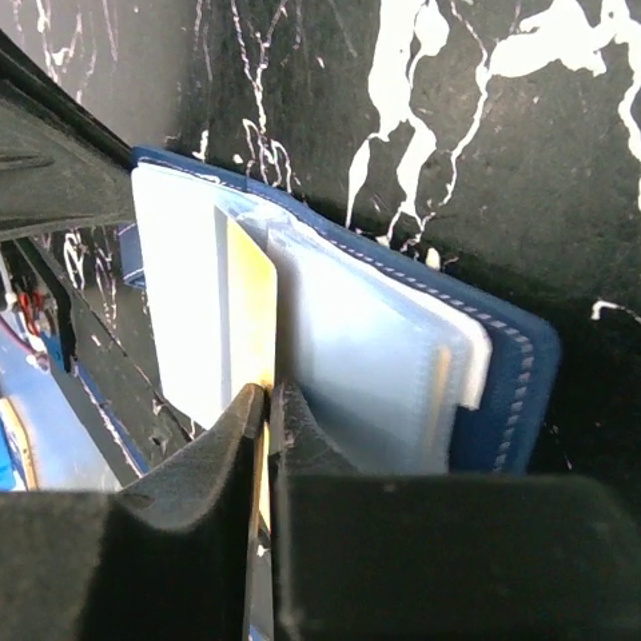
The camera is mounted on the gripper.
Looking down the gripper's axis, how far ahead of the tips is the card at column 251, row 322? 21 mm.
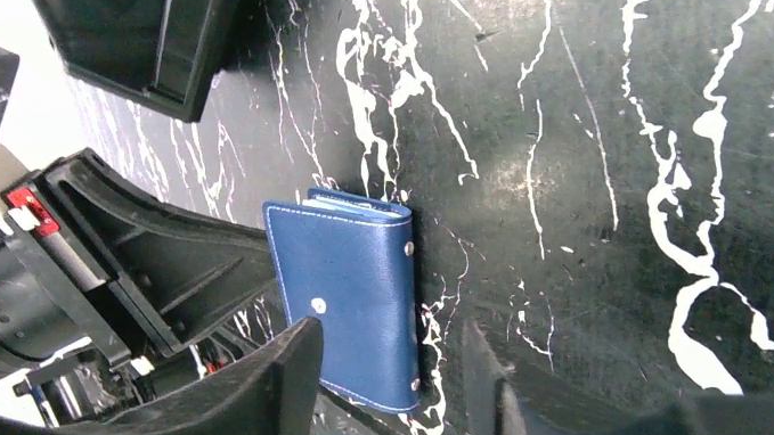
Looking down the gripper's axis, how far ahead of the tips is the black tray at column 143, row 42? 198 mm.
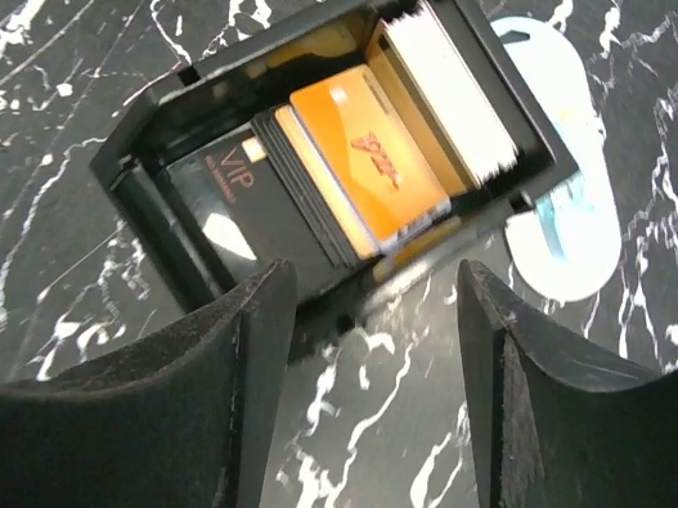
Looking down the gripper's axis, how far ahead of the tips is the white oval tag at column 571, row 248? 107 mm.
